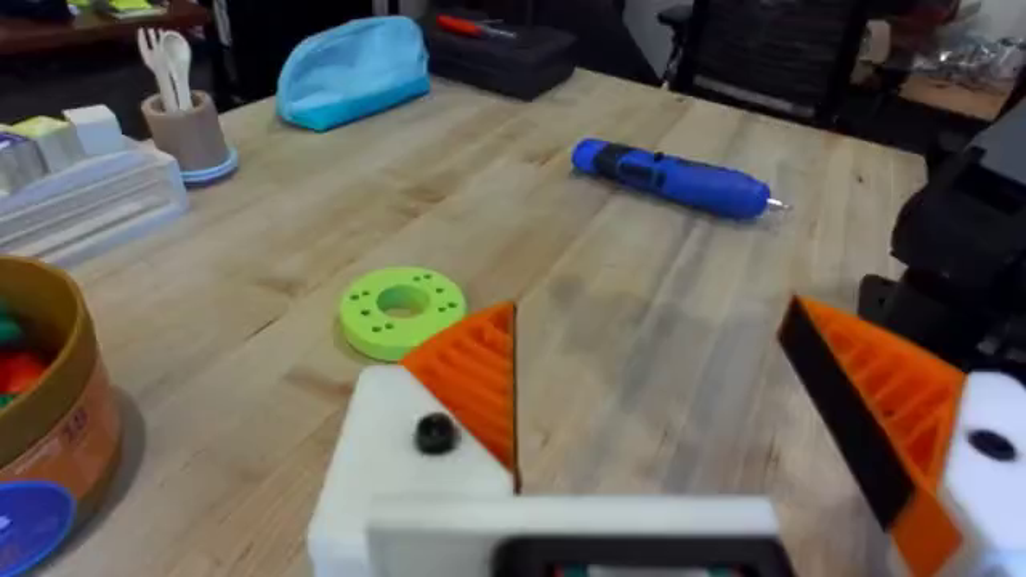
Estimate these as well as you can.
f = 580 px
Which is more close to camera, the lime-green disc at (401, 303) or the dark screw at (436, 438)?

Closer: the dark screw

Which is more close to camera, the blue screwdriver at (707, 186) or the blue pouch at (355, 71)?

Closer: the blue screwdriver

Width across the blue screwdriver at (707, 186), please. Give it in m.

The blue screwdriver at (707, 186): about 0.039 meters.

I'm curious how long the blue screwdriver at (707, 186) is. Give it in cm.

Looks like 23.4 centimeters.

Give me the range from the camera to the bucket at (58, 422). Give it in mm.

It's roughly 243 millimeters from the lens.

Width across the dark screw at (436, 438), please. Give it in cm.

About 1.0 centimeters, judging by the image.

